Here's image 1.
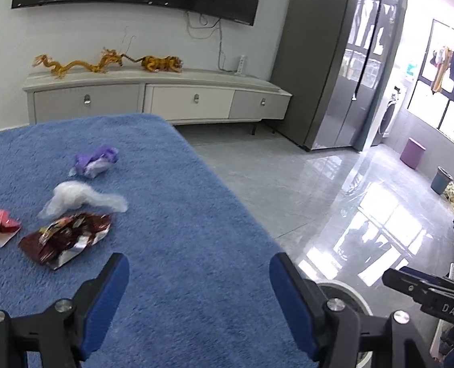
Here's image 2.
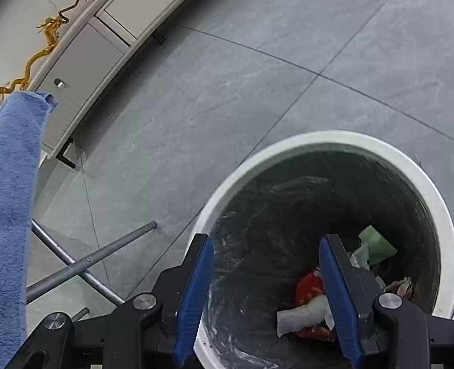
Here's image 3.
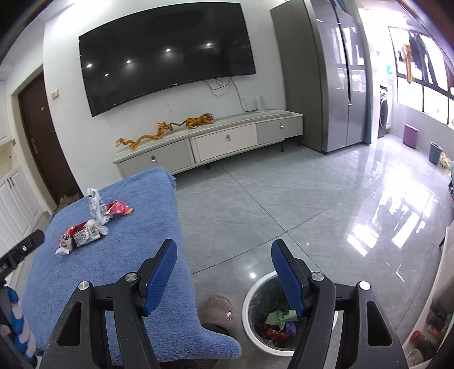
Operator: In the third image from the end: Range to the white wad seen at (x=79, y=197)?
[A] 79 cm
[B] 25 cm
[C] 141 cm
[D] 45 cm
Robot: [B]
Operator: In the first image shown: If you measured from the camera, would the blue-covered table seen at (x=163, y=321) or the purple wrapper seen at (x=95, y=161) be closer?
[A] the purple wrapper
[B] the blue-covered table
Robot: [B]
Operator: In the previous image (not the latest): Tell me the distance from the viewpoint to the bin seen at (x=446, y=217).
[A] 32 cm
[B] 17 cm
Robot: [B]
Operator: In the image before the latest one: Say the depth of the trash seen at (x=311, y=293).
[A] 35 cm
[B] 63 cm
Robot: [A]
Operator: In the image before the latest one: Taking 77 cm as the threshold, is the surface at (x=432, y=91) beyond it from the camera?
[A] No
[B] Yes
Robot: [A]
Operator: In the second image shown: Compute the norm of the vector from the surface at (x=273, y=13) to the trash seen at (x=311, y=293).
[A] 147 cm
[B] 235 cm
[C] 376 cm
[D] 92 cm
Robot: [D]
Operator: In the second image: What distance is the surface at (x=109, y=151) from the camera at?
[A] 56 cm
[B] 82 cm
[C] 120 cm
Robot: [C]
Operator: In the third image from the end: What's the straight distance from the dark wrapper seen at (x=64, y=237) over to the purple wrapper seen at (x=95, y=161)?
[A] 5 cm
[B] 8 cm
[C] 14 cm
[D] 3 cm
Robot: [C]
